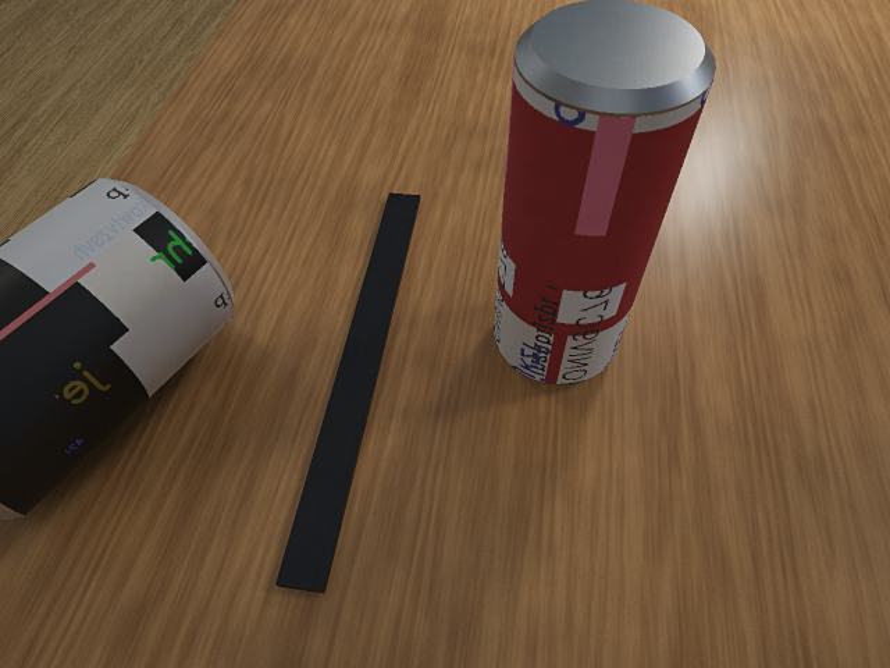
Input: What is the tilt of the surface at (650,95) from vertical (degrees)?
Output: 46
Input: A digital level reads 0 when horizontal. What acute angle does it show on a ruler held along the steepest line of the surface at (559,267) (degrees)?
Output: 90
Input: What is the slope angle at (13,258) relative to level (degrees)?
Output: 5
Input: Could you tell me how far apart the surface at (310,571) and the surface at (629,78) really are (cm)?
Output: 18.0
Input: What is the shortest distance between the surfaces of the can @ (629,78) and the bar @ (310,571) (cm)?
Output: 4.7
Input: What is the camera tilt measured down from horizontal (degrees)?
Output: 54
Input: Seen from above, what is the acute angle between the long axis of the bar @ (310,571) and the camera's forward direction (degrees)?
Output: 10
